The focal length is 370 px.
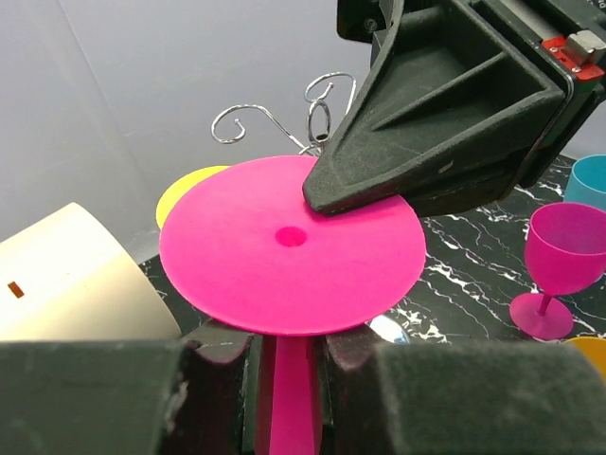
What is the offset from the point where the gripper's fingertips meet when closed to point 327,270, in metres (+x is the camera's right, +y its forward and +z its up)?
(0.010, -0.052, 0.008)

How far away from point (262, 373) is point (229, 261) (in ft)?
0.099

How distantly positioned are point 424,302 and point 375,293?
497mm

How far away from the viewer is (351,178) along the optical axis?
0.112 metres

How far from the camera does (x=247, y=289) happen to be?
9.2cm

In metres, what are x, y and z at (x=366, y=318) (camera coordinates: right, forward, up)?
(0.016, 0.087, -0.021)

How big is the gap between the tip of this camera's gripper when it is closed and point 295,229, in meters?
0.044

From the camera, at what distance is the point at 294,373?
0.353 feet

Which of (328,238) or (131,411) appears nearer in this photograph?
(131,411)

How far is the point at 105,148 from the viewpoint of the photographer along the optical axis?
0.644 metres

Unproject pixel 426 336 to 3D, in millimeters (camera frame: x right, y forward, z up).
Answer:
(180, 510, -146)

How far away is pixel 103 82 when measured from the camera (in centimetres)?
59.7

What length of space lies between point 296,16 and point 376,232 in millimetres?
726

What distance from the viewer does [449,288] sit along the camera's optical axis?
1.833 feet

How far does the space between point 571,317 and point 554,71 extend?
0.504 m

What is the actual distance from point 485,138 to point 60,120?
0.665m

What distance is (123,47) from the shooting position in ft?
1.931

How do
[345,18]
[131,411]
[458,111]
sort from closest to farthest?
[131,411], [458,111], [345,18]

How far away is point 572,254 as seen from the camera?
1.208ft

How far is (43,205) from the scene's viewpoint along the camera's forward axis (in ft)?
2.075

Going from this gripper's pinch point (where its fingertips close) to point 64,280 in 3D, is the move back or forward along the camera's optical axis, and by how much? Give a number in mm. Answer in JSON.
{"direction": "forward", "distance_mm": 247}

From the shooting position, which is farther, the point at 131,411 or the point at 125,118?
the point at 125,118

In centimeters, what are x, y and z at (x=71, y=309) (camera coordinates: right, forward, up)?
(-24.0, 39.3, -8.5)

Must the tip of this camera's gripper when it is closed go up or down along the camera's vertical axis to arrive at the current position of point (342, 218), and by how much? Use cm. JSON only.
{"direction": "up", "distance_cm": 2.2}

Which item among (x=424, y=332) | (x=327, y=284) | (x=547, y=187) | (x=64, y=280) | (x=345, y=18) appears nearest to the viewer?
(x=327, y=284)

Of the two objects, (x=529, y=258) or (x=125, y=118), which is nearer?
(x=529, y=258)

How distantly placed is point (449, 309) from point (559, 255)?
0.605 ft
